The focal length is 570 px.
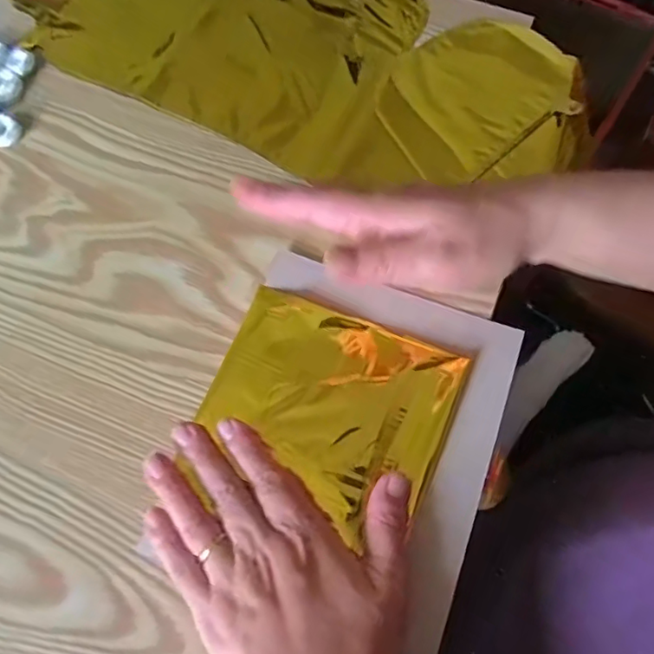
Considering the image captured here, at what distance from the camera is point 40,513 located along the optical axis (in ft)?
1.083

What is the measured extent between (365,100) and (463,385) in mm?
227

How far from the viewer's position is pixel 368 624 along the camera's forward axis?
266 millimetres

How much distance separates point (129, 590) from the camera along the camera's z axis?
0.311 meters

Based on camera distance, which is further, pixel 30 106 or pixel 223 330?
pixel 30 106

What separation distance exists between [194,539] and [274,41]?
0.364 metres

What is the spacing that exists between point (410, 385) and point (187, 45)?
1.063 ft

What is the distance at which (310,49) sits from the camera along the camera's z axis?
0.436 metres

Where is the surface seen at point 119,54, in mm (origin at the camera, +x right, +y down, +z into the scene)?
(-161, -214, 445)

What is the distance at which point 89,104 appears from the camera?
0.431 meters

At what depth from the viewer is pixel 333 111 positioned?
0.414 metres

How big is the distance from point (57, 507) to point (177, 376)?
0.094 meters

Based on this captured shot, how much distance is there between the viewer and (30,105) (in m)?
0.433

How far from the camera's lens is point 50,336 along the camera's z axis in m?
0.365

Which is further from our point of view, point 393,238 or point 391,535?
point 391,535

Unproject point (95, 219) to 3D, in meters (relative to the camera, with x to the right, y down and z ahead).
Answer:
(-0.157, -0.074, 0.395)

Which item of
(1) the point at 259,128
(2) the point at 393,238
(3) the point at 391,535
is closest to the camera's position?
(2) the point at 393,238

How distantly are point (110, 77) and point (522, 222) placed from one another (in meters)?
0.346

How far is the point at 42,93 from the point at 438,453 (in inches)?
15.38

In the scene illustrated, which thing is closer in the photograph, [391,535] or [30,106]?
[391,535]

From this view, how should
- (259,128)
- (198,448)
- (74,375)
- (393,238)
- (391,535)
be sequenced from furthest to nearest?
(259,128), (74,375), (198,448), (391,535), (393,238)

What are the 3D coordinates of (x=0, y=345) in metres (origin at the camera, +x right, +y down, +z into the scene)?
(-0.200, 0.011, 0.364)

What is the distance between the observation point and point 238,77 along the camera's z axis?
43.3 cm
